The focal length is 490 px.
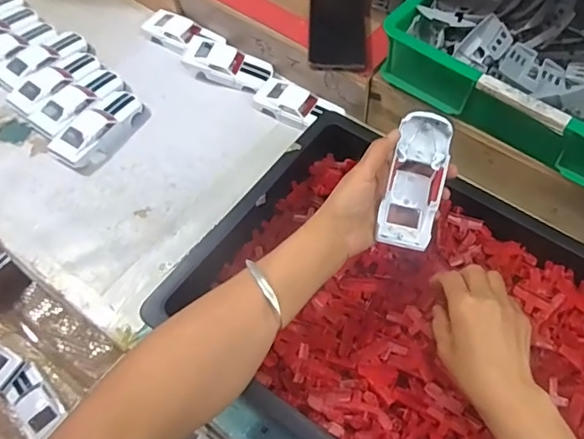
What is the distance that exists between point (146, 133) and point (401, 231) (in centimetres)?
40.3

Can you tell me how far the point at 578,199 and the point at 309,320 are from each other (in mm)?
344

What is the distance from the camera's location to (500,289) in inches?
16.86

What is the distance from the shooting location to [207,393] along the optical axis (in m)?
0.394

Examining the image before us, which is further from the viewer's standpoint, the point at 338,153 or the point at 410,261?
the point at 338,153

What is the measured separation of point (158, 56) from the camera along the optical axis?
76.2cm

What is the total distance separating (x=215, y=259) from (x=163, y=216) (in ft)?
0.484

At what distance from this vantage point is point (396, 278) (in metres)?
0.535

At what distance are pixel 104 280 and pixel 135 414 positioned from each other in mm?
253

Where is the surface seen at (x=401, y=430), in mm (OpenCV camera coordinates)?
(99, 190, 441)

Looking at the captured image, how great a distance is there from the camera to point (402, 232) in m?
0.482

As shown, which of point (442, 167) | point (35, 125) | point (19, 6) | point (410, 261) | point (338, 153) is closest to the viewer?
point (442, 167)

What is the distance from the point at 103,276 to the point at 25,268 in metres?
0.093

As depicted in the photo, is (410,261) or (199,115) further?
(199,115)

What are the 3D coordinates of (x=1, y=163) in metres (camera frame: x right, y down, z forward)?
(-0.377, -0.074, 0.680)

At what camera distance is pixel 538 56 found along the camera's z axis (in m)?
0.505

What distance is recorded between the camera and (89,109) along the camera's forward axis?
69.1cm

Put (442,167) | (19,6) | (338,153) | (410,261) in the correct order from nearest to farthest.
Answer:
(442,167), (410,261), (338,153), (19,6)

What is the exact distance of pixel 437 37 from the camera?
567 millimetres

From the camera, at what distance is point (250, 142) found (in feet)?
2.264

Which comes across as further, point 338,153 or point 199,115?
point 199,115

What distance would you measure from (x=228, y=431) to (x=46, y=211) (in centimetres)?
35.3

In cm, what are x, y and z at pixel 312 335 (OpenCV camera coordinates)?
(2.2, 11.6, 49.7)
